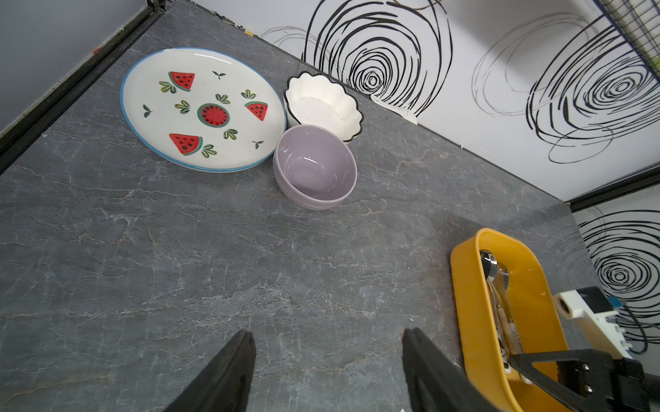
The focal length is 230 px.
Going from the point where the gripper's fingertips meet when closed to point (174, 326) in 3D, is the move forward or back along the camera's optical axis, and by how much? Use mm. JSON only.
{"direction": "forward", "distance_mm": 136}

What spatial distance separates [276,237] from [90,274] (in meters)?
0.184

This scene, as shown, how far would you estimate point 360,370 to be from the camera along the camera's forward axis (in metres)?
0.282

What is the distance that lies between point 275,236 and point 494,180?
58.3 centimetres

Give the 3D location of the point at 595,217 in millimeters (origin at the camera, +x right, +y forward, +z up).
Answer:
(811, 697, -26)

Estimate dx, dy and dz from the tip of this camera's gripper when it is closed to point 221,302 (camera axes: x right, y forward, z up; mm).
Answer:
(-117, 159, -47)

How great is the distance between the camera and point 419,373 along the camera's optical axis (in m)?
0.079

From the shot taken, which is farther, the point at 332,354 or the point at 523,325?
the point at 523,325

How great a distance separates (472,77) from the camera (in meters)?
0.498

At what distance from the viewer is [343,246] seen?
342 mm

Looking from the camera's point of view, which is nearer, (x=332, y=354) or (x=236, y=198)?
(x=332, y=354)

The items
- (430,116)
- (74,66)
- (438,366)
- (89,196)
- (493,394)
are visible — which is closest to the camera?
(438,366)

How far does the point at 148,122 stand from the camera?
0.952 feet

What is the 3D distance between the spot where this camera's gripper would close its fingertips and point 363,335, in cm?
23.6

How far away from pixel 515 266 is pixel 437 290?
177mm

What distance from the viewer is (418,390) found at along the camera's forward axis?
8.1 cm

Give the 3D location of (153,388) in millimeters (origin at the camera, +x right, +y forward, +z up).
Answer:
(-158, 208, -153)

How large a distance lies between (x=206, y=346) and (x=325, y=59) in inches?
20.70

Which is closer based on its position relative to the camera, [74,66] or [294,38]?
[74,66]

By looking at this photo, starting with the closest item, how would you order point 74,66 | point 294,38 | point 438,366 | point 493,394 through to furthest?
1. point 438,366
2. point 493,394
3. point 74,66
4. point 294,38

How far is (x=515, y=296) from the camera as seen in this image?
42.8cm

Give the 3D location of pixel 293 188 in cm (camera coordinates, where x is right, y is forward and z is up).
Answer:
(-4.1, 27.2, 2.2)

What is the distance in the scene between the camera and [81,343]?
0.202m

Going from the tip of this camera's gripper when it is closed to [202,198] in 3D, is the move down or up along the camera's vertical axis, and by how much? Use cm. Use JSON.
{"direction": "up", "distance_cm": 6.2}

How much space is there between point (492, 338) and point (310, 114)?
0.419m

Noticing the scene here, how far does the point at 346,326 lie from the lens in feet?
0.977

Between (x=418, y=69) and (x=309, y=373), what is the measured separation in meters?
0.559
